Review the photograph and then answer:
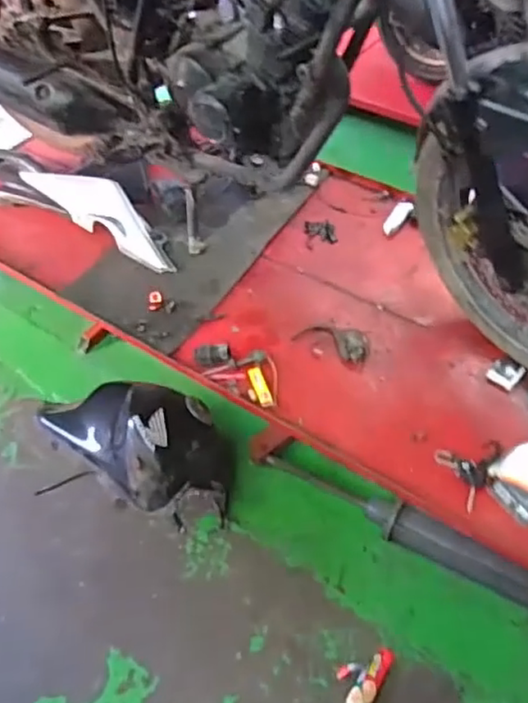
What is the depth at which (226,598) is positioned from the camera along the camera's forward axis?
146.2 cm

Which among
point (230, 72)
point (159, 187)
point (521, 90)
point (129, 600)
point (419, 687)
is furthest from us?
point (159, 187)

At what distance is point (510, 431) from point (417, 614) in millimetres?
534

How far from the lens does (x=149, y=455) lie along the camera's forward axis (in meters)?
1.356

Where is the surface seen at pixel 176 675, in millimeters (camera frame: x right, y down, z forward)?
(-187, 705, 1364)

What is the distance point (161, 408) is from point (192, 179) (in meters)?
0.517

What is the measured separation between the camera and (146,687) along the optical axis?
1.358 meters

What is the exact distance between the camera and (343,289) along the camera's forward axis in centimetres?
138.6

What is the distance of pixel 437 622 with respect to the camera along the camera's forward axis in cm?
136.1

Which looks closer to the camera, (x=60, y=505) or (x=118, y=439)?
(x=118, y=439)

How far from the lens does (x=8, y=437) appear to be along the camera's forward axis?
1875 mm

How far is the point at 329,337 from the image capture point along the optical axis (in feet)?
4.188

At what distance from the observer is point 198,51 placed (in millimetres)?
1105

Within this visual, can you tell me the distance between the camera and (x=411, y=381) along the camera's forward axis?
1185mm

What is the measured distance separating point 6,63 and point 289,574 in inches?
49.26

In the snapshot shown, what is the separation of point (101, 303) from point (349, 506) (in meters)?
0.760

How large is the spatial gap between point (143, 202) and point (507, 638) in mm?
1354

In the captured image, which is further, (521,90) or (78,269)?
(78,269)

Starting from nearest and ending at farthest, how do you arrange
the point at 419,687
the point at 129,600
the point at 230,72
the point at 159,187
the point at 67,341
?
1. the point at 230,72
2. the point at 419,687
3. the point at 129,600
4. the point at 159,187
5. the point at 67,341

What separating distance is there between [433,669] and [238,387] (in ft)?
2.397

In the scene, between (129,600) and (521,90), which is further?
(129,600)

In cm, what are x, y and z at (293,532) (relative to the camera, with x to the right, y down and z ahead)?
(7.4, 44.6, 152.9)

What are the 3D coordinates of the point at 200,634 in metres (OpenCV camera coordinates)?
(-0.140, 0.639, 1.412)
